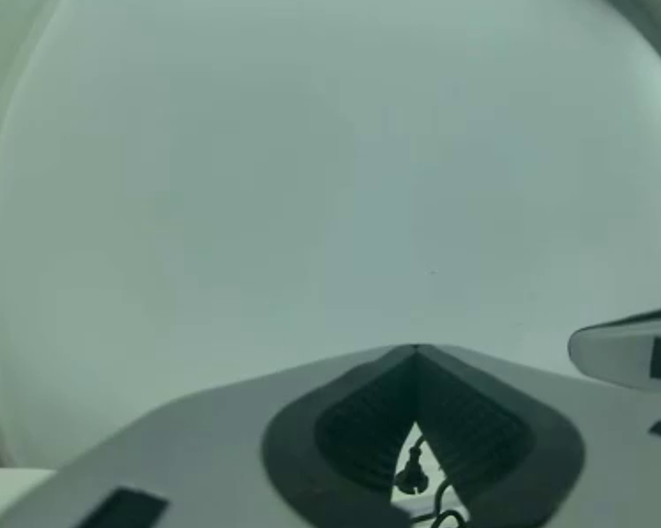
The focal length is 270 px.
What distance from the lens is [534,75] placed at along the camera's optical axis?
0.987 ft

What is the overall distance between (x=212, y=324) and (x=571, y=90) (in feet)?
2.293

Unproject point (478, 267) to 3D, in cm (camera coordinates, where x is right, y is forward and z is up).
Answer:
(18.9, 31.3, -1.0)

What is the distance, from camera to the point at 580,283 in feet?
1.088

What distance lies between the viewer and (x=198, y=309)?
275 mm

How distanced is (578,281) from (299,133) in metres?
0.492

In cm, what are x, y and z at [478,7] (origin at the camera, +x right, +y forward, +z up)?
(22.9, 28.5, 45.0)

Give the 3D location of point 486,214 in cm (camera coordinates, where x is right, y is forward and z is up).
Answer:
(20.6, 30.8, 6.2)

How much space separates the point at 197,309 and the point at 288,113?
225 millimetres

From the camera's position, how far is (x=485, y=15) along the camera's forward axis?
11.31 inches

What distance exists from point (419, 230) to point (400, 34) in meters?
0.281

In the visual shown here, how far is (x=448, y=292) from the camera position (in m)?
0.311

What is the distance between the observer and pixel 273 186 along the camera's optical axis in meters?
0.277

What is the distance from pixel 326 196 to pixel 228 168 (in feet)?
0.346

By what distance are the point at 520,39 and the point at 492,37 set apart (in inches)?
3.13

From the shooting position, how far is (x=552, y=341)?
0.336 m

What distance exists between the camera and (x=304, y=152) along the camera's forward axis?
0.278m

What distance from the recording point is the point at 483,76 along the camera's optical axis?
0.963ft
